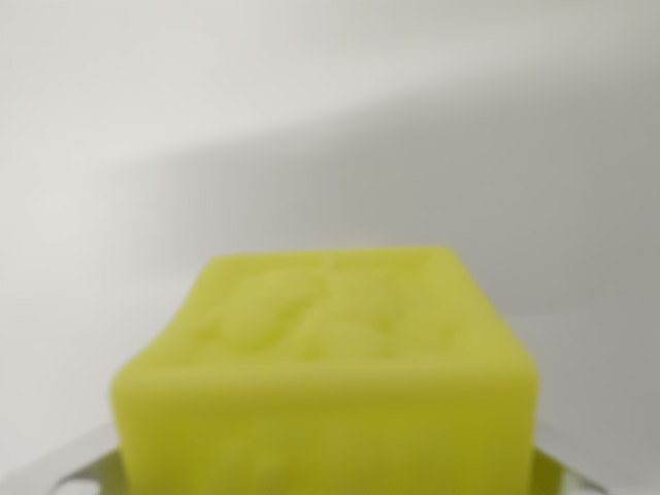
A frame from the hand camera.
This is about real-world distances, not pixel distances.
<question>Quick check: how far is pixel (588, 286) from pixel (252, 130)? Answer in a sentence.</question>
<answer>The distance is about 0.119 m.</answer>
<question>Please estimate how far pixel (566, 225) lies from pixel (518, 183). Tell me briefly.</question>
<answer>Around 0.021 m, point to point.</answer>
<question>At what distance from the camera does pixel (252, 130) appear? Tell me briefly.</question>
<answer>0.159 m, roughly.</answer>
<question>Depth to pixel (458, 218), please. Tell me briefly.</question>
<answer>Close to 0.166 m.</answer>
<question>How far into the scene is pixel (77, 125), counting from the camera? Tell me briefly.</question>
<answer>Looks like 0.159 m.</answer>
<question>Tell me how far into the scene pixel (518, 183) sits, measured from the camera. Answer in a sentence.</question>
<answer>That's 0.163 m.</answer>
<question>How far does pixel (265, 145) lie from the point of view of this shot? Tell me briefly.</question>
<answer>Depth: 0.160 m.</answer>
